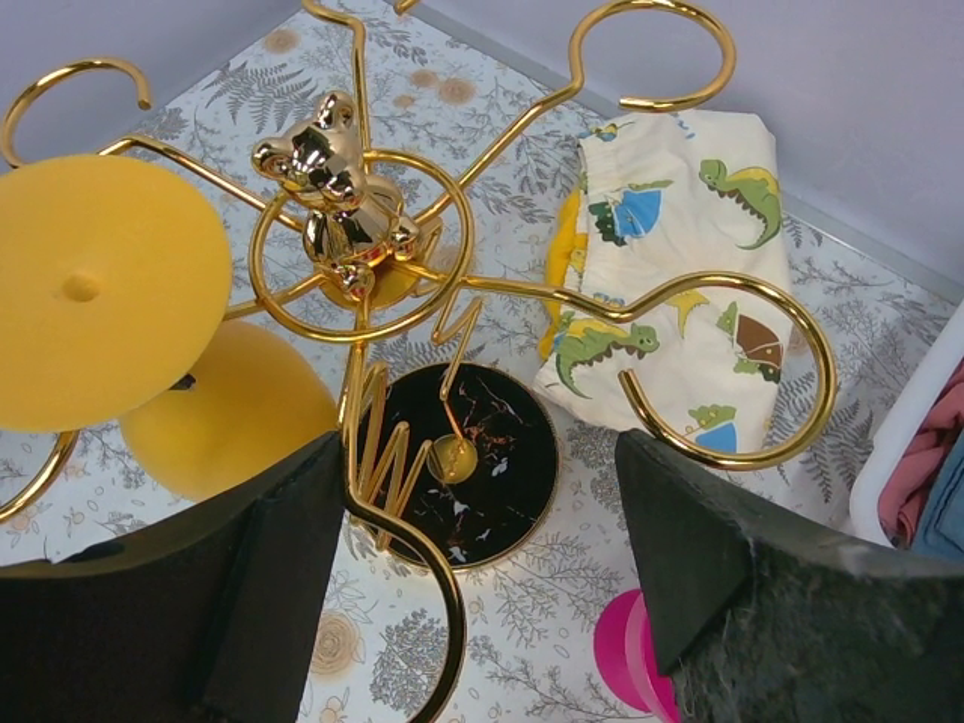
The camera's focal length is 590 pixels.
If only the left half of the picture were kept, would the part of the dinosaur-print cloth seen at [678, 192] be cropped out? Yes.
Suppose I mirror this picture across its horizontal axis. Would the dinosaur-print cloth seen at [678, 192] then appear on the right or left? Right.
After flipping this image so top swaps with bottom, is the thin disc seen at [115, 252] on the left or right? Left.
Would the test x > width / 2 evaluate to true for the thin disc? No.
